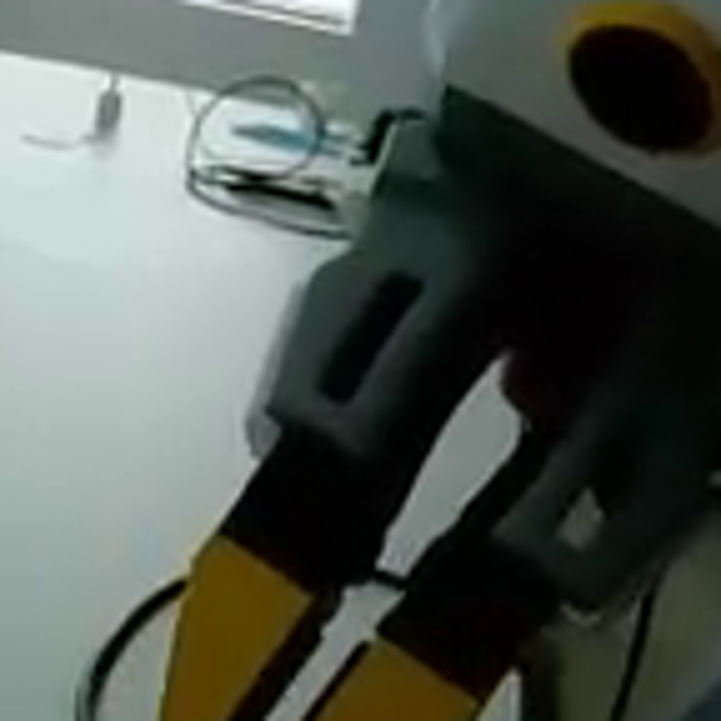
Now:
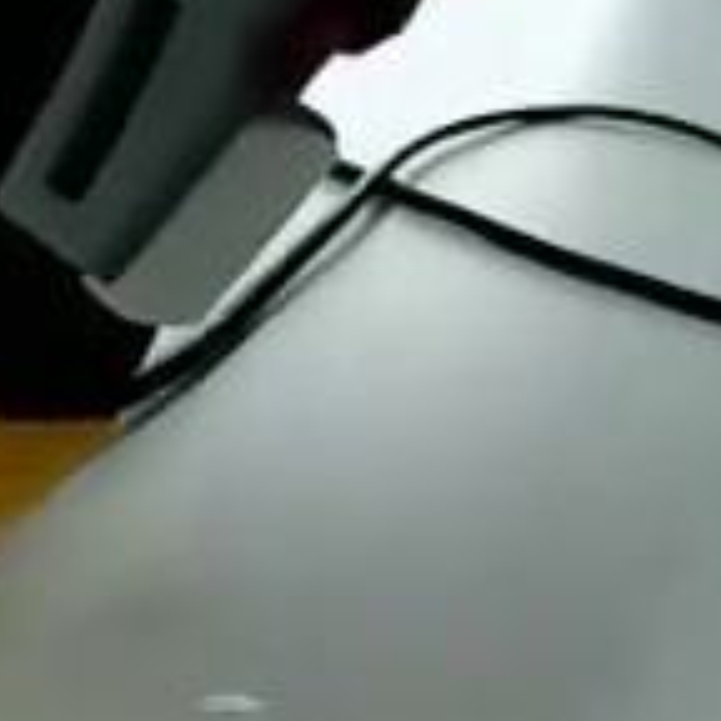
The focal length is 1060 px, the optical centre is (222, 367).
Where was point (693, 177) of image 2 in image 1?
hidden
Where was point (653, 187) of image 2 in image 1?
hidden
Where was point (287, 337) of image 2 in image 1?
out of view
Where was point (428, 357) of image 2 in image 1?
out of view
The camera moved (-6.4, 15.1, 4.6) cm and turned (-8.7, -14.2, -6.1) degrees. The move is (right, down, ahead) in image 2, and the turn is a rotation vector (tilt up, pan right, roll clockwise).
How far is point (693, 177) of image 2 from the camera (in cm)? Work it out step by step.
Match in image 1: hidden, so can't triangulate
Depth by eye: about 40.4 cm
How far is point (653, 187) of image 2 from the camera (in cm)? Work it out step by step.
Match in image 1: hidden, so can't triangulate
Depth by eye: about 38.2 cm
